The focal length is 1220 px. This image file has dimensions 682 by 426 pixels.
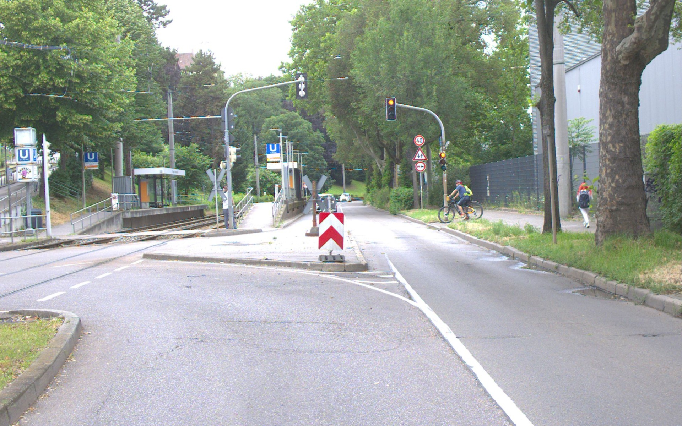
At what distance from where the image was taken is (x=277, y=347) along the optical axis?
11898 millimetres

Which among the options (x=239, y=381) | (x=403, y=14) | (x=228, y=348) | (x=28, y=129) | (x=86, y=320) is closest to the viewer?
(x=239, y=381)

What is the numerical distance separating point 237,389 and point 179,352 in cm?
230

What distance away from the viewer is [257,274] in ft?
73.8

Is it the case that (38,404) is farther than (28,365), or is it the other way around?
(28,365)

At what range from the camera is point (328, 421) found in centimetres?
810

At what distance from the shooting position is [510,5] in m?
74.9

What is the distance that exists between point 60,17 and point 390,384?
53133 millimetres

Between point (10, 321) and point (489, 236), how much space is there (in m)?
23.5

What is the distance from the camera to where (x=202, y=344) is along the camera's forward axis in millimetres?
12125

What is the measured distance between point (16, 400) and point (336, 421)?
84.2 inches

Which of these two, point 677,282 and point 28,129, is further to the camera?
point 28,129

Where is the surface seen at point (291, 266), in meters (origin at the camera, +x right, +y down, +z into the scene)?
(-0.95, 1.15, 24.47)

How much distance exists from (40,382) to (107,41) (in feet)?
178

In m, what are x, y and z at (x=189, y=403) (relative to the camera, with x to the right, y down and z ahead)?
(-1.07, 1.39, 8.76)

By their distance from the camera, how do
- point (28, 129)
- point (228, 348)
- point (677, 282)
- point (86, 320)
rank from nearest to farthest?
point (228, 348)
point (86, 320)
point (677, 282)
point (28, 129)

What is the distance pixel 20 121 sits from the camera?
6134 cm

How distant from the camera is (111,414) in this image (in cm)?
829

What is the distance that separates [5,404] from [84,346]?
145 inches

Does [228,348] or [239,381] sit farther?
[228,348]

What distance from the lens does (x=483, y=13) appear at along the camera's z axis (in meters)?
75.0

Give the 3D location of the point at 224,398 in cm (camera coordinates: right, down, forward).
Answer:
(-84, 138, 892)

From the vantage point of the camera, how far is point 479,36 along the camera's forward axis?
2935 inches
